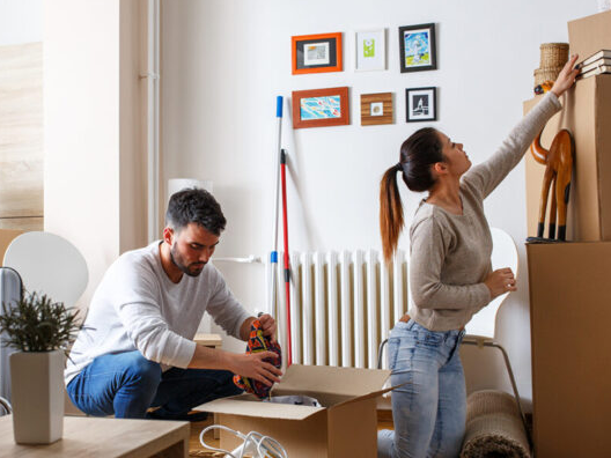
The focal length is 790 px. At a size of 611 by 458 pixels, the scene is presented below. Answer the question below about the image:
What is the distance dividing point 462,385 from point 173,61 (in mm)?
2380

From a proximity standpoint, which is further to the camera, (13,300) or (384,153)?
(384,153)

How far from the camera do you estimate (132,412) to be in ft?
7.49

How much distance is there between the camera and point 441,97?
12.3 feet

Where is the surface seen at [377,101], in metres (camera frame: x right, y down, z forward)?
(0.35, -0.62, 3.82)

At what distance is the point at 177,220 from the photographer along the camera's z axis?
92.5 inches

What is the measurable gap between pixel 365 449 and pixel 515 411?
0.92 meters

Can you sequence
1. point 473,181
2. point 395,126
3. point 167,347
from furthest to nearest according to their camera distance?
point 395,126 → point 473,181 → point 167,347

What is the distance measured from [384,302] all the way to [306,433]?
4.77 ft

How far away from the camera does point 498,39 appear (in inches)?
145

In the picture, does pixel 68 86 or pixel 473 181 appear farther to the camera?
pixel 68 86

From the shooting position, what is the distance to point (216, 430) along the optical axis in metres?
3.12

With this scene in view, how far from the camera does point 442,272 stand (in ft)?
8.70

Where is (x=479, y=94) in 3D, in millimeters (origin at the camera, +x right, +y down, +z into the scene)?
(811, -629, 3699)

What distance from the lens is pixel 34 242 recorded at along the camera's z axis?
11.3 feet

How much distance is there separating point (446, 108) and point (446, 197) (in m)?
1.18

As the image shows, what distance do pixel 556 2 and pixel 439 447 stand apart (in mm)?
2094

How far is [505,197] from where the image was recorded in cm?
363

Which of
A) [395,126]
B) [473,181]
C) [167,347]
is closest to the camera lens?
[167,347]

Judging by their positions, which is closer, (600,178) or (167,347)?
(167,347)

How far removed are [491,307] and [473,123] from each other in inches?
34.8

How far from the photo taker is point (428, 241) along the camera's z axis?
256 cm

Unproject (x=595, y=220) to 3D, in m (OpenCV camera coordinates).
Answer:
(1.01, -0.03, 2.80)
